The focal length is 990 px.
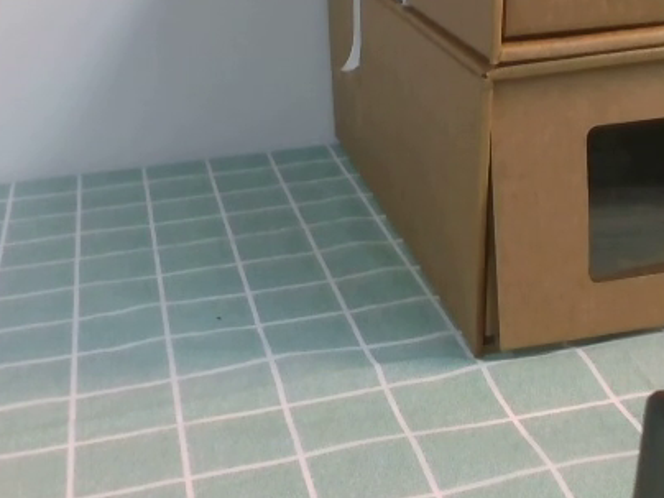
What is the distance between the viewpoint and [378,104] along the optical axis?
0.62m

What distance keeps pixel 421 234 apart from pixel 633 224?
0.405ft

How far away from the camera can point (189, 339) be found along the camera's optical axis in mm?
511

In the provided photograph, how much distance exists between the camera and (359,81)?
0.67 meters

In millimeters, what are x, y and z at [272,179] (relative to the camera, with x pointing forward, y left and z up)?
(712, 43, 50)

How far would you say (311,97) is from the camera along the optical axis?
759 millimetres

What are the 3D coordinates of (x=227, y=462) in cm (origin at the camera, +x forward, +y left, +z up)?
(41.7, 4.4, -9.0)

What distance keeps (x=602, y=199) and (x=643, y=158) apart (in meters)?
0.03

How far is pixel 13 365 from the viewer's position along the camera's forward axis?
49.7cm

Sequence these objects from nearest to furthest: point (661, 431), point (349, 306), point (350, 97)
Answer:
point (661, 431), point (349, 306), point (350, 97)

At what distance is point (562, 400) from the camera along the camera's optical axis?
0.45 m

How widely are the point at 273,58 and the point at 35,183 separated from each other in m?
0.20

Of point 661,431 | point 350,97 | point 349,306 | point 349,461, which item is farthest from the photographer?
point 350,97

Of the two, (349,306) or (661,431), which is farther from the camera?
(349,306)

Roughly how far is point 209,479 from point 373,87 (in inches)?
12.00

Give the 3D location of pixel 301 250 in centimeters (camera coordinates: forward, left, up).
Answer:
(60.1, 1.8, -0.1)

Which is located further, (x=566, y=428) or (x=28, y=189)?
(x=28, y=189)

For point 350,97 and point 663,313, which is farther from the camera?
point 350,97

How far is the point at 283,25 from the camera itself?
2.402 ft

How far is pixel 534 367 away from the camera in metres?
0.47

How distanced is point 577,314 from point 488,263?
2.10 inches

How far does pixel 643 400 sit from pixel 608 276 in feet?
0.21

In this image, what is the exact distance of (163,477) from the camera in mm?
411
